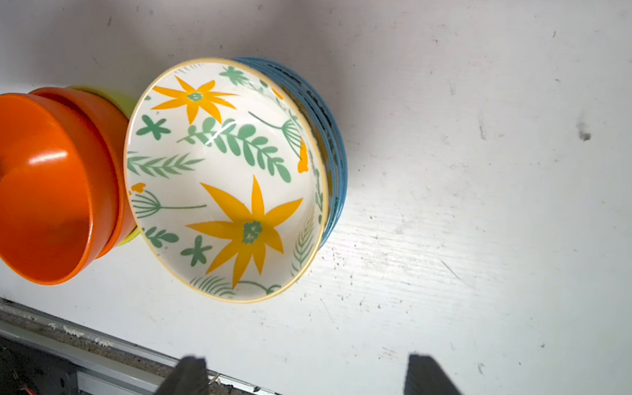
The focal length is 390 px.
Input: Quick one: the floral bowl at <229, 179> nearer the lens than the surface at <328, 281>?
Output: Yes.
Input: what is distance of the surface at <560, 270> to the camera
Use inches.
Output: 9.8
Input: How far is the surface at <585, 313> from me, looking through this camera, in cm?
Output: 25.2
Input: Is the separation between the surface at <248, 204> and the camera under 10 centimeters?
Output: No.
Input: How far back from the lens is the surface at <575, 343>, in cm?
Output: 25.9
